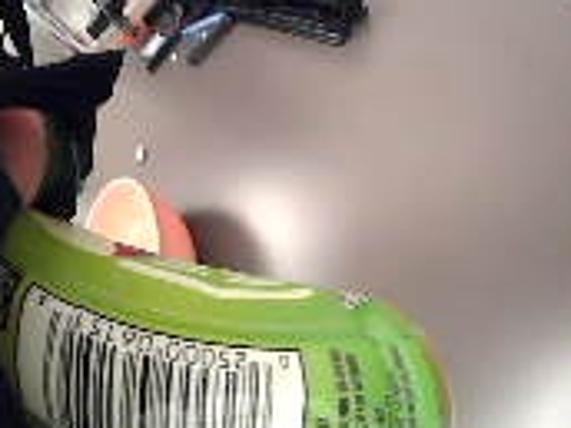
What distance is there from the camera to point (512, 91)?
0.477 ft

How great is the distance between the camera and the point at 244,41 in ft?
0.921

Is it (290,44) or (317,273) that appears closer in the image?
(317,273)

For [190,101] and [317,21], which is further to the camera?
[190,101]

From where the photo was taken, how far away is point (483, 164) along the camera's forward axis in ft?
0.506

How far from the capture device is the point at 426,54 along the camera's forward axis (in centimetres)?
18.4

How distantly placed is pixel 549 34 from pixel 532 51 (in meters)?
0.050

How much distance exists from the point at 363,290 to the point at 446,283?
0.202 feet

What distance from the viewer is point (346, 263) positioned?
0.189 m

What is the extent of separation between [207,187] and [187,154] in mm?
55

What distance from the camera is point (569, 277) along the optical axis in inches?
4.48

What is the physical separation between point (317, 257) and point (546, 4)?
0.415 meters

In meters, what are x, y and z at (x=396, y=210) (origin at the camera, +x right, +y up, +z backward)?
(0.083, 0.000, -0.179)

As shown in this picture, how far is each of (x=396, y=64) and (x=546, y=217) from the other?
0.642 feet

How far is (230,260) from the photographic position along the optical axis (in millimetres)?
225

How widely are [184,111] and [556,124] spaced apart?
409 millimetres

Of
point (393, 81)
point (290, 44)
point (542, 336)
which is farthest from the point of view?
point (290, 44)

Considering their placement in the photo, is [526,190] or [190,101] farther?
[190,101]

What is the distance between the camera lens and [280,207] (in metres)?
0.218

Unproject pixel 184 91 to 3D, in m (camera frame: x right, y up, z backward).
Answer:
(-0.144, 0.156, -0.309)

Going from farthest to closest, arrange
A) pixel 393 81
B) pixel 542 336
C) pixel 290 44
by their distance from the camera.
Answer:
pixel 290 44 → pixel 393 81 → pixel 542 336

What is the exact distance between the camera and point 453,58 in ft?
0.564

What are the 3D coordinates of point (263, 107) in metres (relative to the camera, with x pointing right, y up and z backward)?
(-0.026, 0.106, -0.244)
